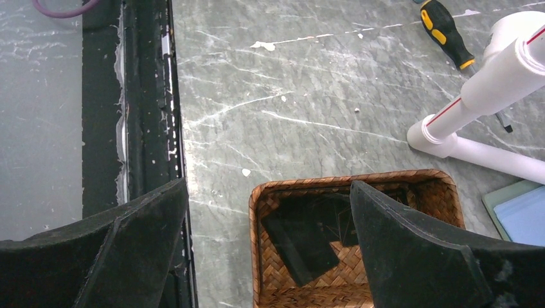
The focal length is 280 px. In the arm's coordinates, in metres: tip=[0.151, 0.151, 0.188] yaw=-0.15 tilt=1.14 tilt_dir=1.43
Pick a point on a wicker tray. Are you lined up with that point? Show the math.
Wicker tray: pixel (337, 290)
Going straight down, the gripper lands at: (274, 209)
Error right in the picture ≈ 0.063 m
Error up in the picture ≈ -0.082 m
Picture right, in the arm's axes = (cos(yaw), sin(yaw)) = (cos(-0.15), sin(-0.15)) = (0.989, -0.149)
Picture up, in the arm's axes = (-sin(yaw), cos(yaw)) = (0.149, 0.989)
Move = error right × picture right + error up × picture up = 0.063 × (0.989, -0.149) + (-0.082) × (0.149, 0.989) = (0.050, -0.090) m
New position = tip + move = (0.151, 0.151) + (0.050, -0.090) = (0.201, 0.061) m
Distance to move = √(0.050² + (-0.090)²) = 0.103 m
Lined up (within 0.02 m)? 0.103 ≥ 0.02, so no
